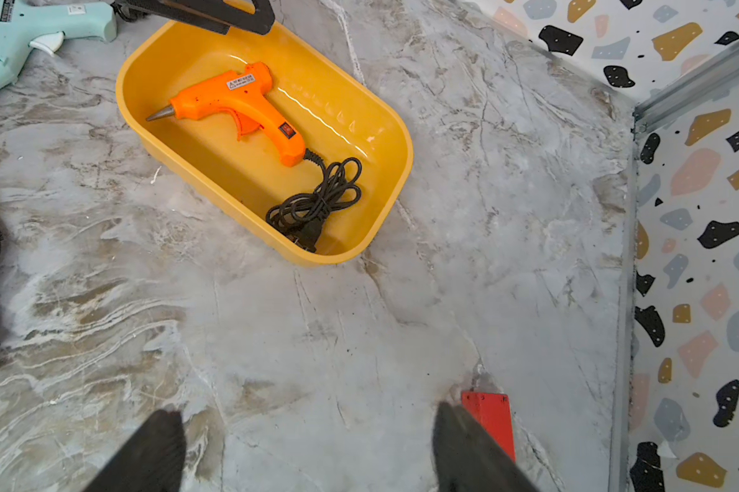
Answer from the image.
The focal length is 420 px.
What is the lateral distance, with direction, from the gripper tips to the orange glue gun?
(1) right: 0.081 m (2) left: 0.081 m
2

fingertips to the orange glue gun, forward component along the gripper's pointing direction only?
(1) 0.337 m (2) 0.080 m (3) 0.164 m
1

